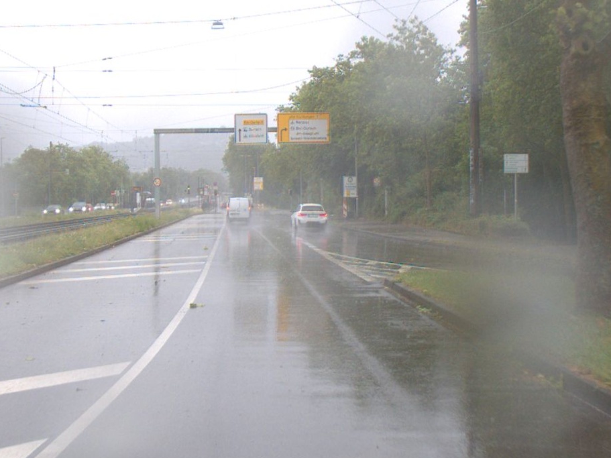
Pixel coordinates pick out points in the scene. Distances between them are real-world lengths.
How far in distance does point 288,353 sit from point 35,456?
67797 millimetres

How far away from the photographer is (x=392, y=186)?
245 feet

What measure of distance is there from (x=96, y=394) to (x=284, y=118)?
6548cm

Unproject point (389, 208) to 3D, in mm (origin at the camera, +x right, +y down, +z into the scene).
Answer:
(5736, -1311, 74218)

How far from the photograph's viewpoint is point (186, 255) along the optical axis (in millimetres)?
74036

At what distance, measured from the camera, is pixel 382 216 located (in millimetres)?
76590

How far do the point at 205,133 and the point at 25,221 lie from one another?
13.9 metres

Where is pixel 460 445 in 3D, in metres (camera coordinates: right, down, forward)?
(0.99, 1.32, 6.99)

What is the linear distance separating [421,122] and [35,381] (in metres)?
51.7

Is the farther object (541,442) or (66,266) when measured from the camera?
(66,266)

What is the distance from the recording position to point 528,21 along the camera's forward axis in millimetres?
52871

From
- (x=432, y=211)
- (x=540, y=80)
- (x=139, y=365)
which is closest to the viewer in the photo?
(x=139, y=365)

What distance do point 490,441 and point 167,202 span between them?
221 feet

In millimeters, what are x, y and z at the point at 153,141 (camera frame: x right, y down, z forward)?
(-10355, -5697, 73542)

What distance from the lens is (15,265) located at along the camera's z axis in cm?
2128

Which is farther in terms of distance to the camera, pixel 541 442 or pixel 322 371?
pixel 322 371

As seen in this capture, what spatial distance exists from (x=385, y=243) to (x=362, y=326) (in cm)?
558

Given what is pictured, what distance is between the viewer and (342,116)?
7211cm

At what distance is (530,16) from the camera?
151 feet

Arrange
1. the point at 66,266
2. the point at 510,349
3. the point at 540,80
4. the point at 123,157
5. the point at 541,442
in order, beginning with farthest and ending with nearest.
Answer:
the point at 123,157
the point at 540,80
the point at 66,266
the point at 510,349
the point at 541,442

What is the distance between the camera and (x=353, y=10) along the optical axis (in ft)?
239

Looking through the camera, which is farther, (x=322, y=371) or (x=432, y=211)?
(x=322, y=371)

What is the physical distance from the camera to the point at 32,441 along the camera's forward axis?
699 centimetres
